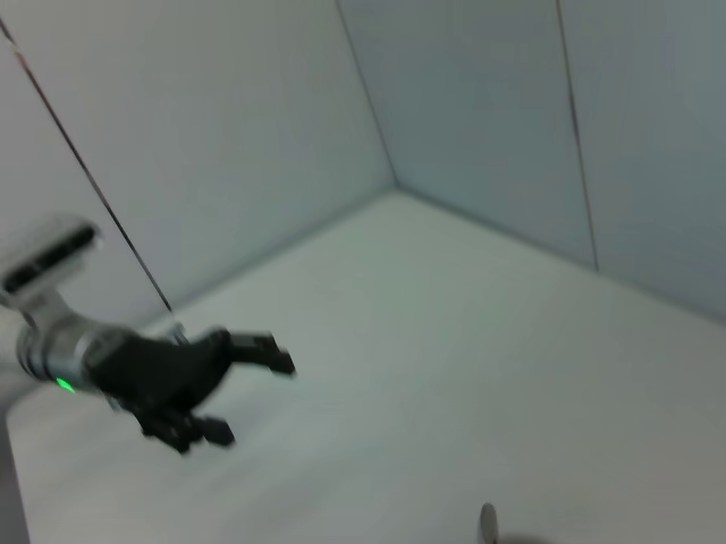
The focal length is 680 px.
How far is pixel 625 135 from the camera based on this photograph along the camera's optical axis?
0.58 metres

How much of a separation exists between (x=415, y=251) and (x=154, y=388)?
17.80 inches

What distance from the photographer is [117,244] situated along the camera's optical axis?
2.880 feet

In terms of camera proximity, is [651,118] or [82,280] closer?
[651,118]

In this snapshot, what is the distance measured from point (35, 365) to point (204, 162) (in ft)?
1.38

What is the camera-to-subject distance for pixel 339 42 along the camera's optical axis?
91.9cm

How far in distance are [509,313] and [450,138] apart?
9.52 inches

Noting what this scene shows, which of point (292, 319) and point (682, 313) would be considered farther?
point (292, 319)

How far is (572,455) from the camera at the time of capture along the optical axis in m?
0.53

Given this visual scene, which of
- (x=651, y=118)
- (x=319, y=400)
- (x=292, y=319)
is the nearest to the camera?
(x=651, y=118)

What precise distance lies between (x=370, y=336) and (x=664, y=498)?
33.6 centimetres

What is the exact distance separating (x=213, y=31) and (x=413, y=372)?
1.595 ft

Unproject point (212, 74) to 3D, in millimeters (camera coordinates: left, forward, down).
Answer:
(196, 856, -247)

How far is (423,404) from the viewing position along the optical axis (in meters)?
0.63

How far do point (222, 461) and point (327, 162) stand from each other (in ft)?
1.57

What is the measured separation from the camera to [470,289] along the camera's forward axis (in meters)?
0.75

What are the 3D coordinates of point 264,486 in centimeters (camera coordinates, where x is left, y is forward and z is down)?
(9.2, 60.1, 18.6)

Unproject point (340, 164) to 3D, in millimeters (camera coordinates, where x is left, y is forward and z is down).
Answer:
(43, 989, -157)

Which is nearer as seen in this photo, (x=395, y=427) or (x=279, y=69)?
(x=395, y=427)

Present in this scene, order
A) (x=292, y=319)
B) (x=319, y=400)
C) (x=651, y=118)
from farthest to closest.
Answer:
(x=292, y=319) → (x=319, y=400) → (x=651, y=118)

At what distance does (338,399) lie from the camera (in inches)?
26.17

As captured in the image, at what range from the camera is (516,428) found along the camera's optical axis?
57.0cm

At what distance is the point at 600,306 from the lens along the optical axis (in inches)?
26.09
